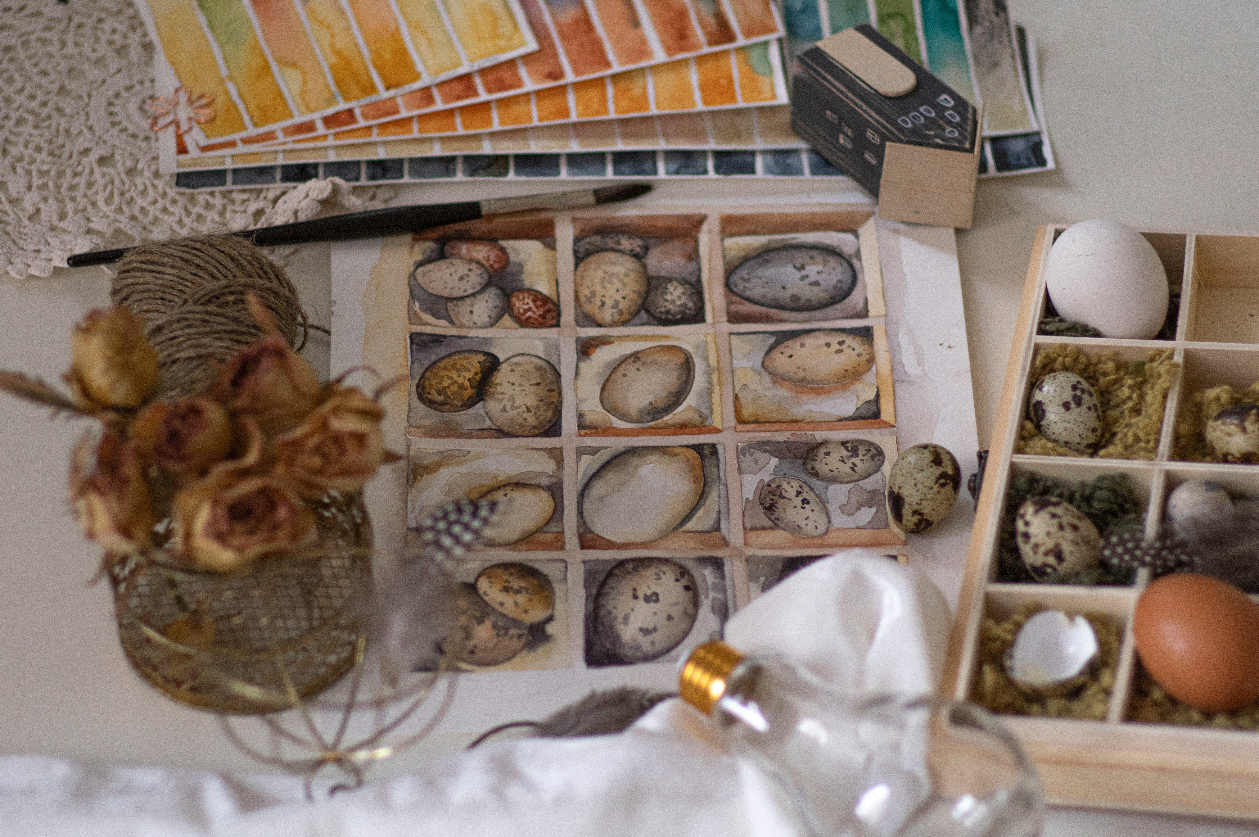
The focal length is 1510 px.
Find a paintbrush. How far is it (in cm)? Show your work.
Position in the image: (403, 218)
Endpoints: (66, 263), (650, 188)
Size in pixels = √((650 − 66)² + (263 − 188)²) = 589 px
True size ≈ 25.7 cm
Depth = focal length × true size / size in pixels = 1510 × 25.7 / 589 = 65.9 cm
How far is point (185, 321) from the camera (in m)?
0.550
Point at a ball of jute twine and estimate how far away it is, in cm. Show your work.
Position in the image: (203, 305)
Endpoints: (110, 297), (301, 307)
Size in pixels = √((301 − 110)² + (307 − 297)²) = 191 px
True size ≈ 7.2 cm
Depth = focal length × true size / size in pixels = 1510 × 7.2 / 191 = 56.9 cm
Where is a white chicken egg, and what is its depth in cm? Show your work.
Position in the image: (1108, 280)
Endpoints: (1058, 237), (1162, 325)
Size in pixels = √((1162 − 1058)² + (325 − 237)²) = 136 px
True size ≈ 5.2 cm
Depth = focal length × true size / size in pixels = 1510 × 5.2 / 136 = 57.7 cm
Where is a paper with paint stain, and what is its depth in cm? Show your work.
Position in the image: (586, 112)
Endpoints: (183, 157), (782, 82)
Size in pixels = √((782 − 183)² + (157 − 82)²) = 604 px
True size ≈ 28.4 cm
Depth = focal length × true size / size in pixels = 1510 × 28.4 / 604 = 71.0 cm
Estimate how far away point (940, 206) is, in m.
0.655
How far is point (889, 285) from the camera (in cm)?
64.6
